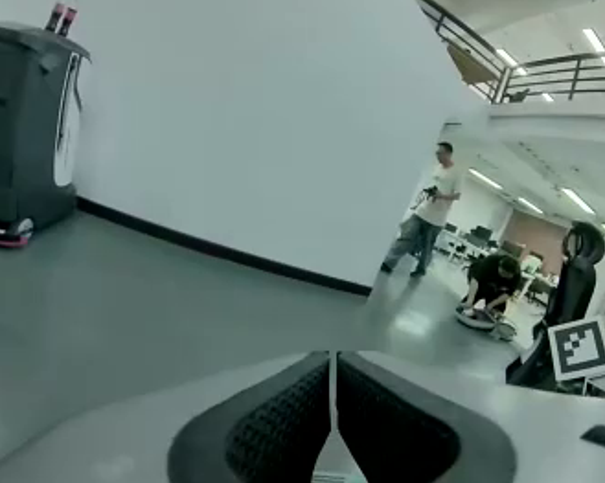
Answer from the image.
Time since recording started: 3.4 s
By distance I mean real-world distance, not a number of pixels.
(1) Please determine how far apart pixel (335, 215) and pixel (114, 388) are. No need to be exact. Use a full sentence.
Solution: Measured point to point, pixel (335, 215) and pixel (114, 388) are 1.6 metres apart.
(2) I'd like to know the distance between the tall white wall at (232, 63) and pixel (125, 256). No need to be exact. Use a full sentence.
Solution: Taking depth into account, the tall white wall at (232, 63) and pixel (125, 256) are 1.3 metres apart.
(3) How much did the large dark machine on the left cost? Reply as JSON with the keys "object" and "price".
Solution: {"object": "large dark machine on the left", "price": "cannot tell from the photo"}
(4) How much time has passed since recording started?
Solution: 3.4 seconds
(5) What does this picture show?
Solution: It shows an indoor office-like space seen past a dark gripper, with a white wall, a large dark machine on the left, and one person standing and another crouching on the right.
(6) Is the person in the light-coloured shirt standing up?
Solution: Yes, the person in the light-coloured shirt is standing.
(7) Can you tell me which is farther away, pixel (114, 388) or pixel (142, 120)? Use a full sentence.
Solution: Of pixel (114, 388) and pixel (142, 120), the camera is farther from pixel (142, 120).
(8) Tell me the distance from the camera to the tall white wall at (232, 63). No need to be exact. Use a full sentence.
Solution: Along the camera's viewing axis, the tall white wall at (232, 63) is 1.5 metres out.
